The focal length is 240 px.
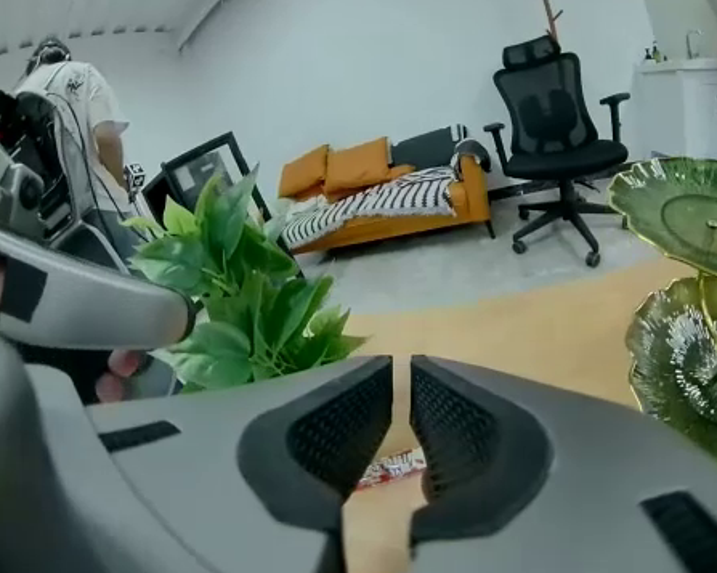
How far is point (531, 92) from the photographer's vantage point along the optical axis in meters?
0.857

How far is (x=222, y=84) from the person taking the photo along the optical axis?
1.857 meters

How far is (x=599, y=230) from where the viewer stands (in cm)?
85.2

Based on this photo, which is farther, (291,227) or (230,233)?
(291,227)

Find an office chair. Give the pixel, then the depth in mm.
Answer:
(554, 143), 914 mm

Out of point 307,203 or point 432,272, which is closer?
point 432,272

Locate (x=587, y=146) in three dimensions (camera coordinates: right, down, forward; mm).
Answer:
(1052, -607, 690)

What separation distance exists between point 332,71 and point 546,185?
6.247ft

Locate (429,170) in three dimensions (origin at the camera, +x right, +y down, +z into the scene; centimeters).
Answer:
(45.2, -75.0, 140.9)

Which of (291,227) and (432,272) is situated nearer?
(432,272)

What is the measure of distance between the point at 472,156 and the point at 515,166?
23.3 cm

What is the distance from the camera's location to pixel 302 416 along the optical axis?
82 millimetres

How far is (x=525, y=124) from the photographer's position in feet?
3.111

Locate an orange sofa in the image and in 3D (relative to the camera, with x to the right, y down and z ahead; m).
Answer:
(398, 227), at (0.234, -0.350, 1.388)

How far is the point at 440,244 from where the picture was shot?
4.787ft

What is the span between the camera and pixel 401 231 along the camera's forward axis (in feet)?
4.650

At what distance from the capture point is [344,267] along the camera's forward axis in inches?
70.48

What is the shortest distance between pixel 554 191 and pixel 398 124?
50.96 inches

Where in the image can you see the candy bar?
(388, 467)

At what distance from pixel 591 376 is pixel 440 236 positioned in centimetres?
144.7
